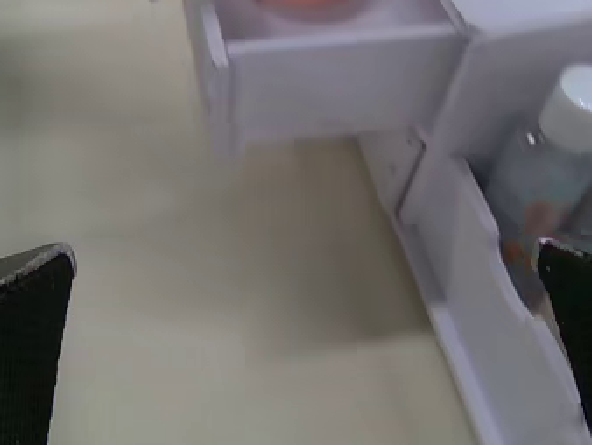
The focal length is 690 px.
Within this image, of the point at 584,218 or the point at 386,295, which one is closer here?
the point at 584,218

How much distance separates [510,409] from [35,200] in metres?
0.219

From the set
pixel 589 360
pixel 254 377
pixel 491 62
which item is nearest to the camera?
pixel 589 360

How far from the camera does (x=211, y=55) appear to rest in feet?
0.723

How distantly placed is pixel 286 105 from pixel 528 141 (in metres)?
0.086

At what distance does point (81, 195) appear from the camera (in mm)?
315

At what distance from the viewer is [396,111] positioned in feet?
0.838

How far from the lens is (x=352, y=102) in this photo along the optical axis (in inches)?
9.67

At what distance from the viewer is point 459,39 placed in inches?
9.11

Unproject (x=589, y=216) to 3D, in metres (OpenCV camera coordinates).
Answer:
(0.101, -0.002, 0.245)

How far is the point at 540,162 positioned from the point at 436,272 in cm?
6.8

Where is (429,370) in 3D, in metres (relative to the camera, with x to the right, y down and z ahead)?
(0.055, 0.061, 0.290)

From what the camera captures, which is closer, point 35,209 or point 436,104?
point 436,104

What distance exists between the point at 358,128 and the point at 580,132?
0.248 feet

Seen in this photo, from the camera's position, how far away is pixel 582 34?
230mm

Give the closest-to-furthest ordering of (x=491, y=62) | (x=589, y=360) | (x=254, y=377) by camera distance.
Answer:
(x=589, y=360) < (x=491, y=62) < (x=254, y=377)

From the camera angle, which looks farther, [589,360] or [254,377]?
[254,377]

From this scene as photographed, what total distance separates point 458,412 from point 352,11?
168mm

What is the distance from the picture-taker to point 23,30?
37.0cm

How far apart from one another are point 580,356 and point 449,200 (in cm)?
18.0

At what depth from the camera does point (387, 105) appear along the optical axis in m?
0.252

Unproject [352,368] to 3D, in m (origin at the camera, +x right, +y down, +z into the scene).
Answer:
(0.023, 0.059, 0.286)

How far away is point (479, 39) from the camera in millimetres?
221
